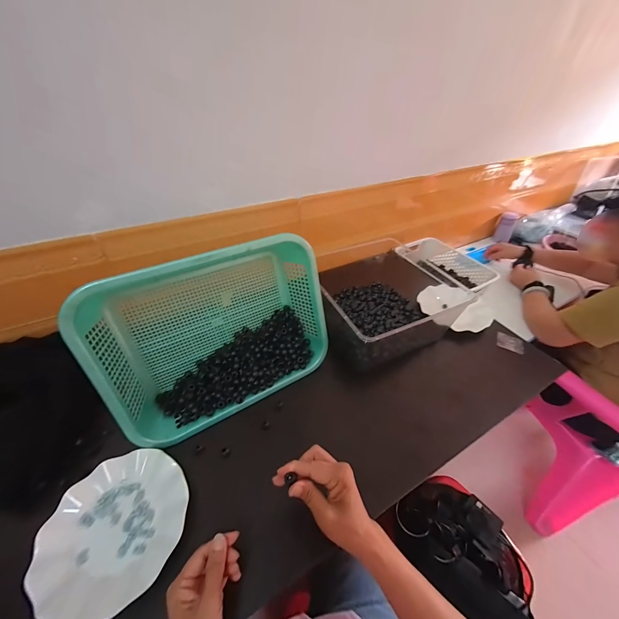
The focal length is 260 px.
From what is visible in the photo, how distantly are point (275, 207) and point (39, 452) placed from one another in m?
0.651

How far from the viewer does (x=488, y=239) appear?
4.000 feet

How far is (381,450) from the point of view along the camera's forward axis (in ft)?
1.706

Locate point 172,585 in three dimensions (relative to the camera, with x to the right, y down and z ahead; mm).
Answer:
(-157, 317, 303)

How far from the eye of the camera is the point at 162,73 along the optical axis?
1.488 ft

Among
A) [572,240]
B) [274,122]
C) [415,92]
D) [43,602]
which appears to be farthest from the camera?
[572,240]

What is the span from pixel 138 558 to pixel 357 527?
300mm

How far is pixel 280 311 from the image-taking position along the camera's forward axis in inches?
23.52

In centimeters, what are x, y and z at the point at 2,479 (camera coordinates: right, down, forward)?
(-46.2, 25.6, 39.7)

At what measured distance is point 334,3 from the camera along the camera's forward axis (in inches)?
21.83

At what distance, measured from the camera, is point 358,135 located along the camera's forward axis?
0.717m

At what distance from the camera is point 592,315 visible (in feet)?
2.287

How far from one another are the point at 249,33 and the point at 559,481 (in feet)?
4.952

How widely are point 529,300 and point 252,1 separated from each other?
1066 mm

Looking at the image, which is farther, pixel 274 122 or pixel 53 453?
pixel 274 122

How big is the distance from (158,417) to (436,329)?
0.620 m

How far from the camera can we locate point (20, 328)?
20.41 inches

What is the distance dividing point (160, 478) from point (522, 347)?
801 millimetres

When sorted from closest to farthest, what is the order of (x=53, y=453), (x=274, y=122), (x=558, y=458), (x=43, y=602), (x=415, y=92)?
(x=43, y=602), (x=53, y=453), (x=274, y=122), (x=415, y=92), (x=558, y=458)

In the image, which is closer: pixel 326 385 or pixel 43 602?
pixel 43 602

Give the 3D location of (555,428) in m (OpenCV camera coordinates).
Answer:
(0.807, 0.390, 0.867)

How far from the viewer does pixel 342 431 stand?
21.81 inches

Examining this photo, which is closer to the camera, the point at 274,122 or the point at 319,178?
the point at 274,122
